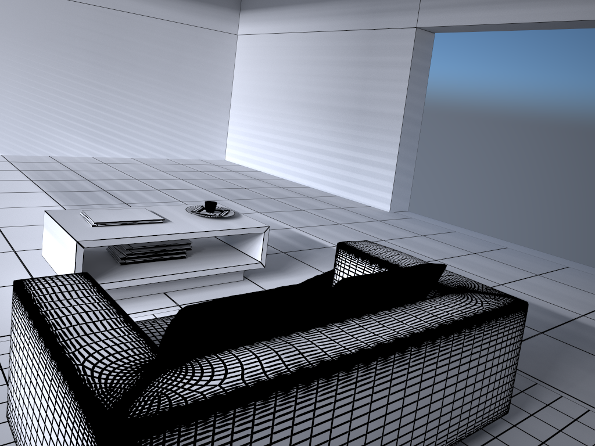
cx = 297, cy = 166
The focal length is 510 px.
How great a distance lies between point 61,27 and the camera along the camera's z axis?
7186 mm

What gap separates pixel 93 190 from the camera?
5501 millimetres

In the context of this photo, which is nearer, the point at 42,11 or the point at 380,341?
the point at 380,341

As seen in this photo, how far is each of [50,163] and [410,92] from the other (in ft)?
15.6

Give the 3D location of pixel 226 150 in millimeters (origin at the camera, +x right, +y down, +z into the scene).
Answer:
(-1280, -277, 9212)

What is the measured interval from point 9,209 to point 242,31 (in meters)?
5.43

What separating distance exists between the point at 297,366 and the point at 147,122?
24.3ft

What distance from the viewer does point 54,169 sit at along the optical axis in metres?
6.40

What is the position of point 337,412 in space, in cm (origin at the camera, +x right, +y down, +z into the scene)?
(11, 66, 137)

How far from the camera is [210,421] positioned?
43.4 inches

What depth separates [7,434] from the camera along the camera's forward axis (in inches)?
67.2

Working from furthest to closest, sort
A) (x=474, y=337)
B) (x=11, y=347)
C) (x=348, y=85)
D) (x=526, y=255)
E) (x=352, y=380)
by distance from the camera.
(x=348, y=85) > (x=526, y=255) > (x=474, y=337) > (x=11, y=347) > (x=352, y=380)

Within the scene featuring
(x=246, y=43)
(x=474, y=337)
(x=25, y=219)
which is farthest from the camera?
(x=246, y=43)

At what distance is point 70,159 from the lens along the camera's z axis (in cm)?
732

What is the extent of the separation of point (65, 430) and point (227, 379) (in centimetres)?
38

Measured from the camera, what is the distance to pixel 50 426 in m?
1.25

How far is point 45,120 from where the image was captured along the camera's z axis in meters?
7.26

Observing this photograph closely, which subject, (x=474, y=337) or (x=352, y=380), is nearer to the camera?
(x=352, y=380)

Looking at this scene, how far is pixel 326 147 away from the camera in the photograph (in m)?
7.16

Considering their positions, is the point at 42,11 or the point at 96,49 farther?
the point at 96,49

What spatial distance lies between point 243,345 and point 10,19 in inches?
274

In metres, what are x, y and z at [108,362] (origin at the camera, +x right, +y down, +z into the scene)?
(-0.45, 0.46, 1.21)

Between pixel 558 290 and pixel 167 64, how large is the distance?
648cm
